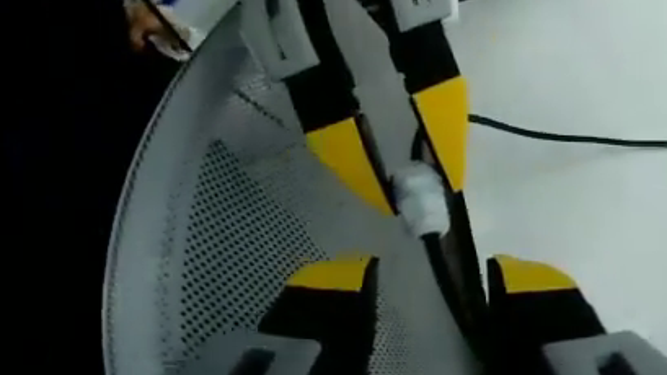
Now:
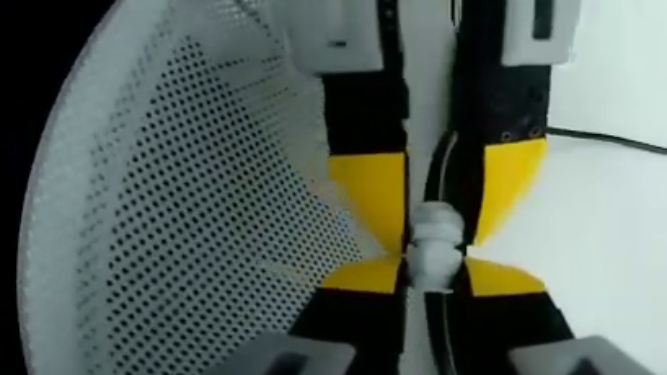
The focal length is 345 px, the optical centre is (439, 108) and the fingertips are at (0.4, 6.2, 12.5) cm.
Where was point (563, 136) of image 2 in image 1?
[543, 139]
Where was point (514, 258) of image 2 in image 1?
[543, 257]
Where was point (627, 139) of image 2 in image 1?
[609, 140]
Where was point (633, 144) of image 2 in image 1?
[616, 143]
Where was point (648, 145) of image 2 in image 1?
[631, 142]
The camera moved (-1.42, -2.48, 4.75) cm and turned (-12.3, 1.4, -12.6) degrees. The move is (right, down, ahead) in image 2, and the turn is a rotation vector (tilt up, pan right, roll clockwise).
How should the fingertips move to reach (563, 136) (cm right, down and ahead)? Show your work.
In image 1: (543, 139)
Lens distortion: too large to triangulate
Estimated depth: about 29.5 cm
Right of the camera: about 11.1 cm
Down from the camera: about 2.5 cm
Offset = (right, down, depth) - fingertips = (11.1, 2.5, 29.5) - (0.4, 6.2, 12.5) = (10.7, -3.7, 17.0) cm
Between the fingers? no
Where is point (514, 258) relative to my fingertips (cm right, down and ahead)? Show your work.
In image 1: (543, 257)
Lens distortion: too large to triangulate
Estimated depth: about 23.9 cm
Right of the camera: about 5.7 cm
Down from the camera: about 11.3 cm
Offset = (right, down, depth) - fingertips = (5.7, 11.3, 23.9) - (0.4, 6.2, 12.5) = (5.3, 5.1, 11.4) cm
Between the fingers? no
